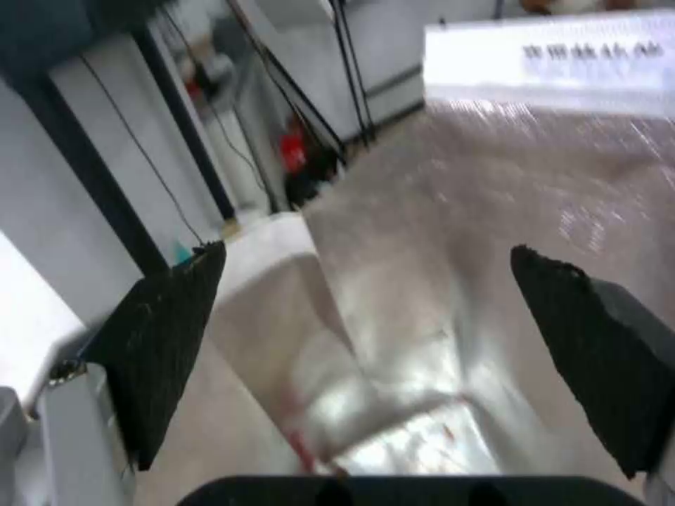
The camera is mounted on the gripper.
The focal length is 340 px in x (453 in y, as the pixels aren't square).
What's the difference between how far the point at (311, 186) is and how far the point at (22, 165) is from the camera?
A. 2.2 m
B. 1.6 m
B
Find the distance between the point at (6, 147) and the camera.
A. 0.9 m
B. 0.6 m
B
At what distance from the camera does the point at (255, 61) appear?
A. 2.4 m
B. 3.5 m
A
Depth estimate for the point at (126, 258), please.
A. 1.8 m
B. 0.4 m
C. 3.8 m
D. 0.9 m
D
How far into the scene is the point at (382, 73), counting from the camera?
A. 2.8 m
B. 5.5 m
A
